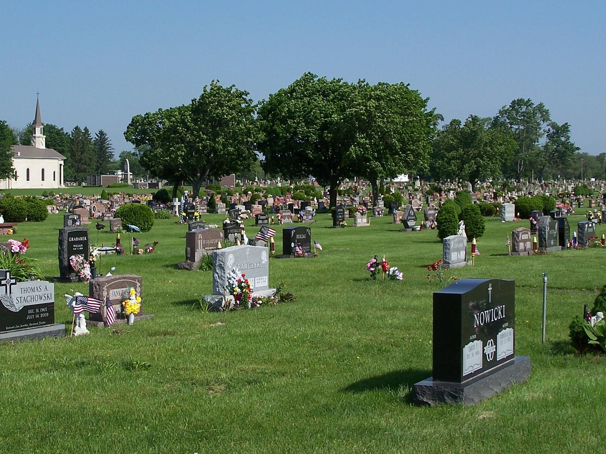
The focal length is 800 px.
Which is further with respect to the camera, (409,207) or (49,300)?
(409,207)

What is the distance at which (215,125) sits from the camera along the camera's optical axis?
223 feet

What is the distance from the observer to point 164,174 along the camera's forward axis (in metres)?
70.9

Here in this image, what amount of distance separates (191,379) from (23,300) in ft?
14.3

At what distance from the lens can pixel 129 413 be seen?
8.66 meters

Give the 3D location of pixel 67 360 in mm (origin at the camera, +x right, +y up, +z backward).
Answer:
(-3406, -1933, -11460)

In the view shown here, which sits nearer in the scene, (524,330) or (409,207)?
(524,330)

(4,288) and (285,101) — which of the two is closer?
(4,288)

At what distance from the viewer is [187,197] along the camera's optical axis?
207ft

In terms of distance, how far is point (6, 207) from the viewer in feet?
154

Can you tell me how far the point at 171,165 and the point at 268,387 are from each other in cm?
6073

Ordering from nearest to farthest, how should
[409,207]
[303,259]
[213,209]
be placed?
1. [303,259]
2. [409,207]
3. [213,209]

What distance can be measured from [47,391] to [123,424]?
5.79 ft

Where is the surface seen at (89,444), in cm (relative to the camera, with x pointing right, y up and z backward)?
(-203, -207, -760)

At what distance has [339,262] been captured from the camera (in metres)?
25.5

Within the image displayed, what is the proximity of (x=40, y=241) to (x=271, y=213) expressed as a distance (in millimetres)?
18178

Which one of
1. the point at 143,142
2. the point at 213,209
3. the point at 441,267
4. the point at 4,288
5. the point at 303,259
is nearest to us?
the point at 4,288

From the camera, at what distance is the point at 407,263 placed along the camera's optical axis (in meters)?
25.5

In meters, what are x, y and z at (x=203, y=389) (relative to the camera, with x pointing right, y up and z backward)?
(-1.21, -1.98, -9.80)

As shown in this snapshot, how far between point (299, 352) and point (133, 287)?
15.7ft

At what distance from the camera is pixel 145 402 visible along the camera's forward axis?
29.9ft

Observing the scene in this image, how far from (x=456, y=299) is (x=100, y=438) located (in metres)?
3.91

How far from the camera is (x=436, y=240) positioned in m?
34.8
